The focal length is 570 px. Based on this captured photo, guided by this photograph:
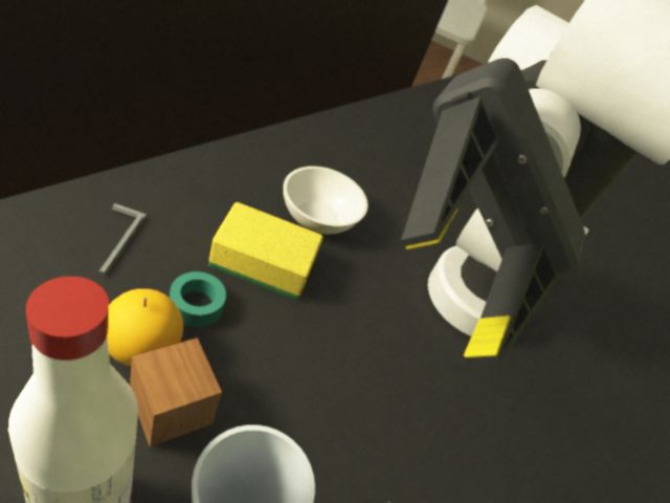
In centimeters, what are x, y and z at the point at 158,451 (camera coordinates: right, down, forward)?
(-13.3, 15.0, 42.6)

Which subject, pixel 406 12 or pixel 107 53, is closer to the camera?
pixel 107 53

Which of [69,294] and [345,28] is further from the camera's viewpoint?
[345,28]

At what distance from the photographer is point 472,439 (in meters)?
0.512

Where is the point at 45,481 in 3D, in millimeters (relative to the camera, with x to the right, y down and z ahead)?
(-142, 113, 277)

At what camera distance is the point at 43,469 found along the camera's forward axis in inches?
10.54

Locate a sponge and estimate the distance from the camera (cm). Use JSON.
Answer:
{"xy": [265, 250], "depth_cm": 54.3}

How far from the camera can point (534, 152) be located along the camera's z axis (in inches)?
12.19

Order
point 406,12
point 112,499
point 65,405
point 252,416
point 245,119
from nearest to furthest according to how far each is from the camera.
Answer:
point 65,405 < point 112,499 < point 252,416 < point 245,119 < point 406,12

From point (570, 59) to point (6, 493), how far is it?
17.98 inches

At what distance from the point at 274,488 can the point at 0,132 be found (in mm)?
760

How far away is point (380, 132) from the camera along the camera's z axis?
82.4 centimetres

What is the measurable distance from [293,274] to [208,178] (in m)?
0.185

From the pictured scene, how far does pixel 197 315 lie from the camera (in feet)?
1.632

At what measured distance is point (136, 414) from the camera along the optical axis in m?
0.297

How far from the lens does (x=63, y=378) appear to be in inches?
9.34

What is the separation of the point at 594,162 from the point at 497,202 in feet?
0.389

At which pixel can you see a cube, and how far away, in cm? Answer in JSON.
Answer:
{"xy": [174, 391], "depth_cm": 40.8}

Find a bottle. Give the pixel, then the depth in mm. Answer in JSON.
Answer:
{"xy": [73, 401], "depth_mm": 251}

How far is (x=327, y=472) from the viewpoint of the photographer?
0.452 m
